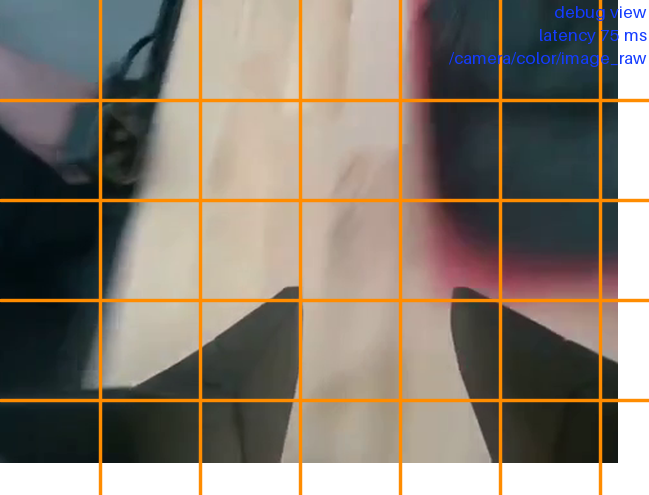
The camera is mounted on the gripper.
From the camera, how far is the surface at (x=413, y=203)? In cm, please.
28.0 cm
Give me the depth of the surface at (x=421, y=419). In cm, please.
24.2 cm
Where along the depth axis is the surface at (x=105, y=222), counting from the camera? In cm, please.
34.0 cm
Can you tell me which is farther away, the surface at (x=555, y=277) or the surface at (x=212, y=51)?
the surface at (x=212, y=51)
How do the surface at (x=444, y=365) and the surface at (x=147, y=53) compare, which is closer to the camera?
the surface at (x=444, y=365)
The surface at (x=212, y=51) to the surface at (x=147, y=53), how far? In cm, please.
6.0 cm
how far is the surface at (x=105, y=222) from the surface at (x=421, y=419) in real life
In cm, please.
27.3 cm
